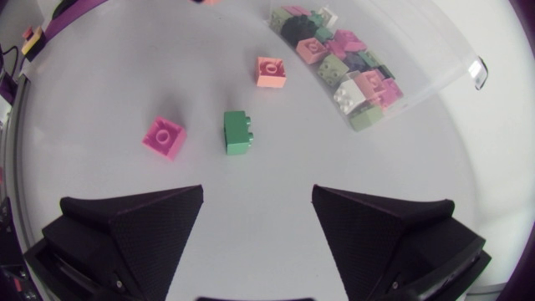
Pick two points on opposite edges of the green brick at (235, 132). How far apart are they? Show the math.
Real span ~ 2.1 cm
Edge pixels: (224, 133), (249, 131)
Span in pixels = sqrt((249 - 224)**2 + (133 - 131)**2) = 25 px
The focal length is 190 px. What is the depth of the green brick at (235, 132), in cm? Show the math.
Distance = focal length * real span / span in pixels = 190 * 2.1 / 25 = 16.0 cm
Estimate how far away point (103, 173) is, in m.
0.151
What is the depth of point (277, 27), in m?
0.255
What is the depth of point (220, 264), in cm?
14.5
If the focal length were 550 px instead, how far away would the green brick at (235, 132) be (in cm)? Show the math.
Distance = focal length * real span / span in pixels = 550 * 2.1 / 25 = 46.2 cm
